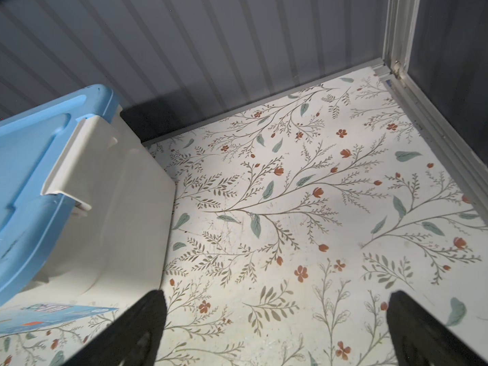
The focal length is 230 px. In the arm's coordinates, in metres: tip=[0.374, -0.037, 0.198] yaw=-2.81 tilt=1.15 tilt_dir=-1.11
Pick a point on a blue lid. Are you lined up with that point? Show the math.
Blue lid: at (15, 220)
Spot straight below the gripper: (322, 338)
Gap right in the image ≈ -0.215 m
Gap up in the image ≈ 0.068 m
Image right, in the arm's axes = (cos(yaw), sin(yaw)) = (cos(-2.81), sin(-2.81)) = (-0.946, -0.326)
Image up, in the arm's axes = (-sin(yaw), cos(yaw)) = (0.326, -0.946)
Move = gap right × image right + gap up × image up = -0.215 × (-0.946, -0.326) + 0.068 × (0.326, -0.946) = (0.226, 0.006) m
New position = tip + move = (0.374, -0.037) + (0.226, 0.006) = (0.600, -0.031) m
Distance to move = √(0.226² + 0.006²) = 0.226 m
Lined up (within 0.02 m)? 0.226 ≥ 0.02, so no
